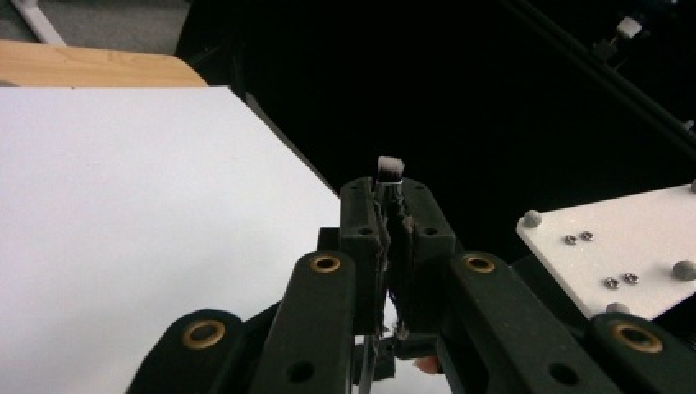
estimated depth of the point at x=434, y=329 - 87 millimetres
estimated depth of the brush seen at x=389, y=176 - 107 millimetres
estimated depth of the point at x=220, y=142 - 414 millimetres
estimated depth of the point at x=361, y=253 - 81 millimetres
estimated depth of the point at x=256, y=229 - 354 millimetres
